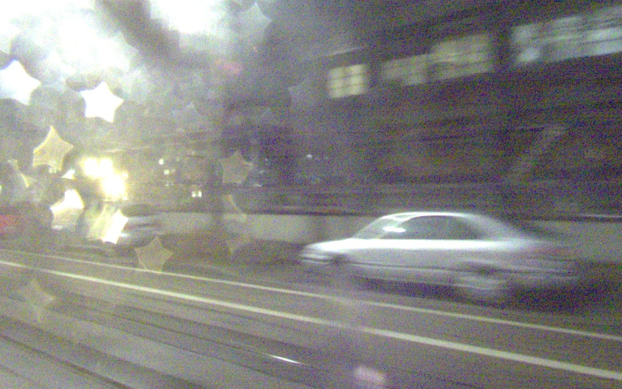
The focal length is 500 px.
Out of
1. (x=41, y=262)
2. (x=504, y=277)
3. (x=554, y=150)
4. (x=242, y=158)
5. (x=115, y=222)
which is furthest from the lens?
(x=242, y=158)

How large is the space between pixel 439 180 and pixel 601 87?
6.68 metres

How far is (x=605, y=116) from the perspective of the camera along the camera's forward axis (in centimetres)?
1780

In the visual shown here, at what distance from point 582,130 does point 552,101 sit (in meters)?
1.50

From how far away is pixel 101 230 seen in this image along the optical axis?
14.0m

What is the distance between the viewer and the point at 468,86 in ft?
69.9

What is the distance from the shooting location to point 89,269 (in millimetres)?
11528

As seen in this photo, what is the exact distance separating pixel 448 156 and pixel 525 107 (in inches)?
139

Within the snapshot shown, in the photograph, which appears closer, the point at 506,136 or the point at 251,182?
the point at 506,136

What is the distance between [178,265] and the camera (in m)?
11.7

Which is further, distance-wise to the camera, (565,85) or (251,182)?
(251,182)

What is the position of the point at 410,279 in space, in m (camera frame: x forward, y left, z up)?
(8.49, -1.62, -1.37)

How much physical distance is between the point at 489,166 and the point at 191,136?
57.0 ft

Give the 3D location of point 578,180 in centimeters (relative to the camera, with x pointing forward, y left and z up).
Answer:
(1981, -985, 49)

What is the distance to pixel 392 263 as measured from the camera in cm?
871

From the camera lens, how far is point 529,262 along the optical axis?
24.6 ft

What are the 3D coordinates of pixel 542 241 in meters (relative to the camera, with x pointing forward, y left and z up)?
(7.48, -3.24, -0.65)

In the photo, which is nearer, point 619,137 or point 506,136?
point 619,137

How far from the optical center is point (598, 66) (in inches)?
737

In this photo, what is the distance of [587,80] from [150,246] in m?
15.6

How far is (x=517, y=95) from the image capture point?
68.7 ft

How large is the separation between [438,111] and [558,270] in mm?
16166

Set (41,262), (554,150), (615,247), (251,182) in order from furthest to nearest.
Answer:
(251,182), (554,150), (41,262), (615,247)
